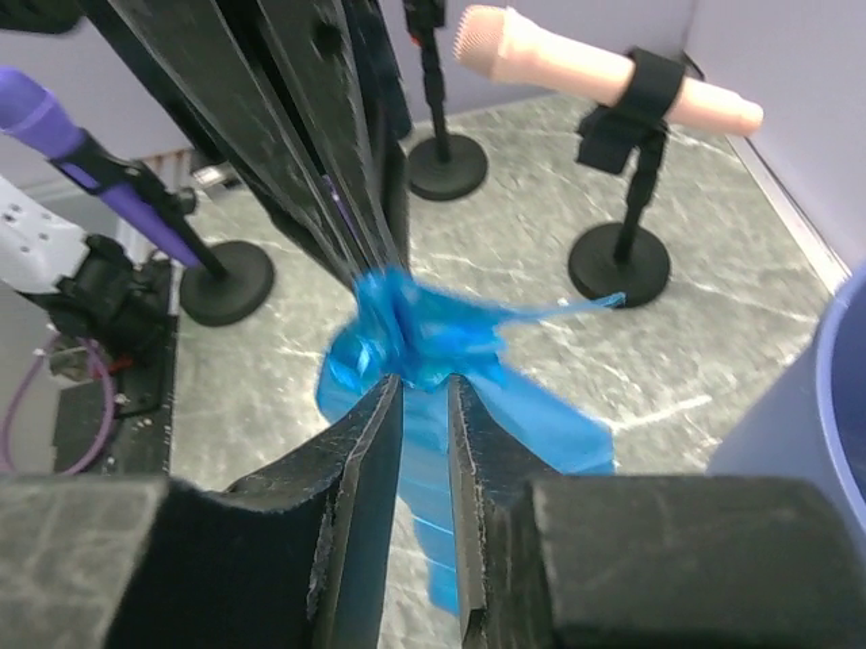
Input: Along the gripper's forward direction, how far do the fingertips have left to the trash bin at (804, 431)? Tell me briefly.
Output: Approx. 37 millimeters.
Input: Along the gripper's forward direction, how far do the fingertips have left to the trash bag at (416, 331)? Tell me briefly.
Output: Approx. 11 millimeters.
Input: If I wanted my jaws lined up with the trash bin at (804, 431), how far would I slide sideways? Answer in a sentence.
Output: My estimate is 173 millimeters to the right.
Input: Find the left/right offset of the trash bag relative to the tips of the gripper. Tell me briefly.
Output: Looks like 2 millimeters to the left.
